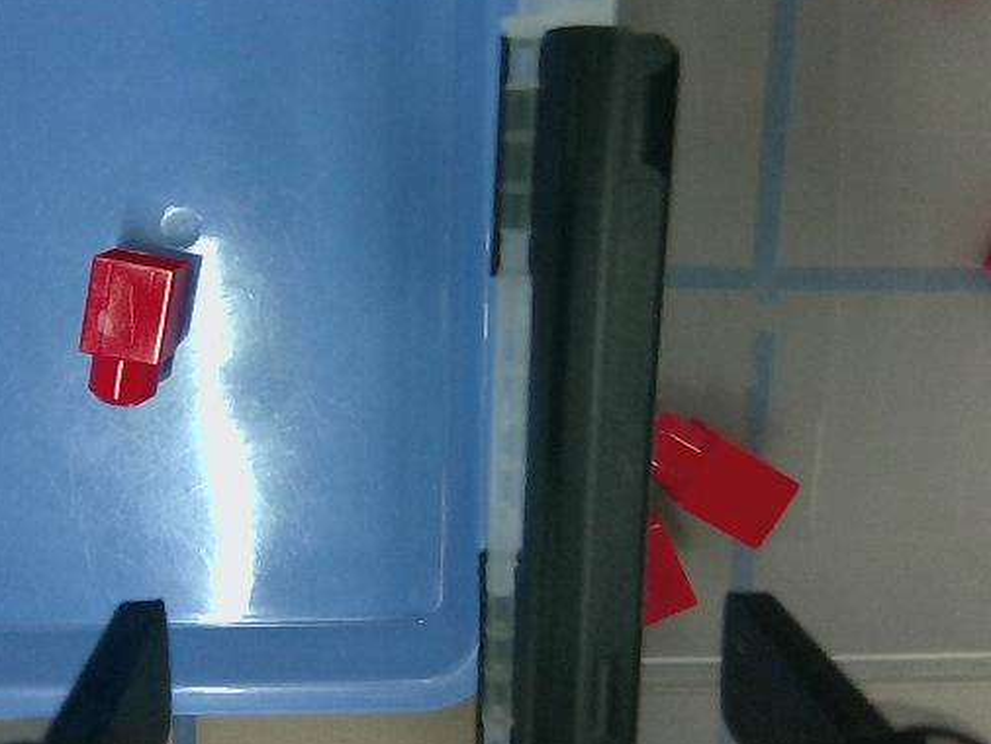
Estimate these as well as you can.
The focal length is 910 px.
Current distance from fingertips to the red block at (723, 482) in millimeters? Roughly is fine.
=> 225 mm.
